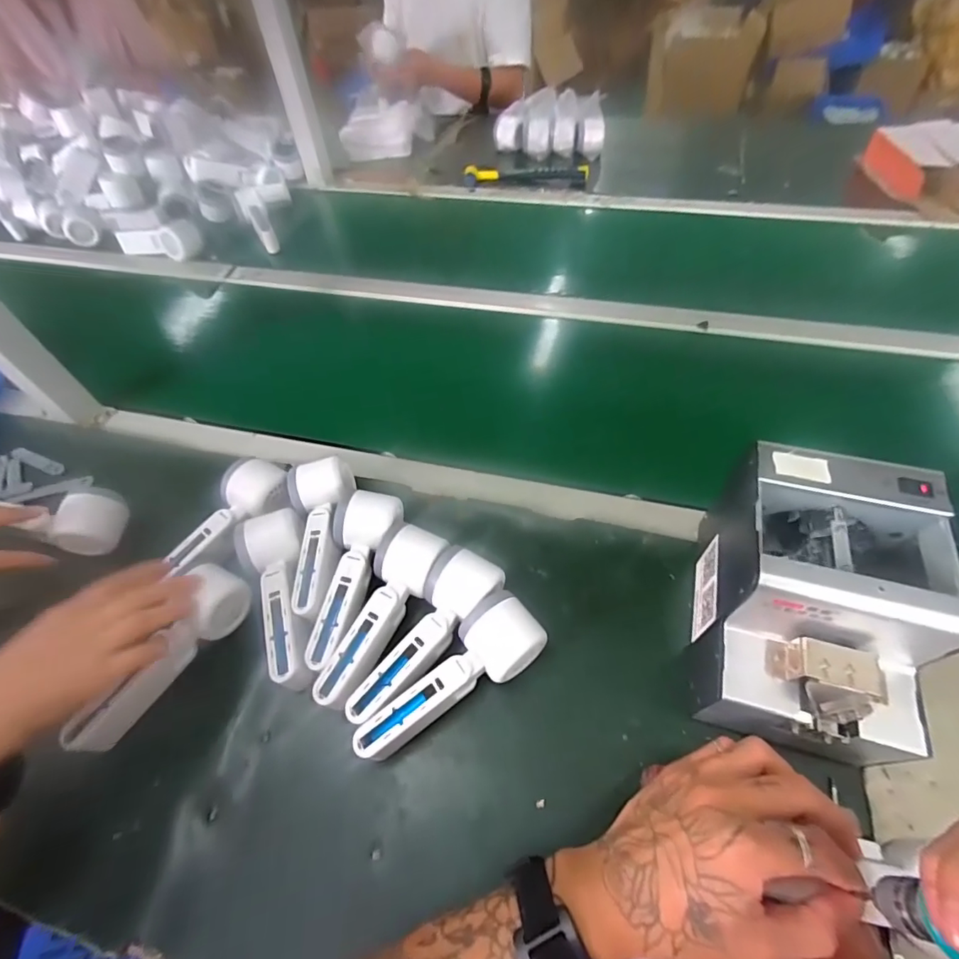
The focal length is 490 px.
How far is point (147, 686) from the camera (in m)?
0.40
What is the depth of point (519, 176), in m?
0.96
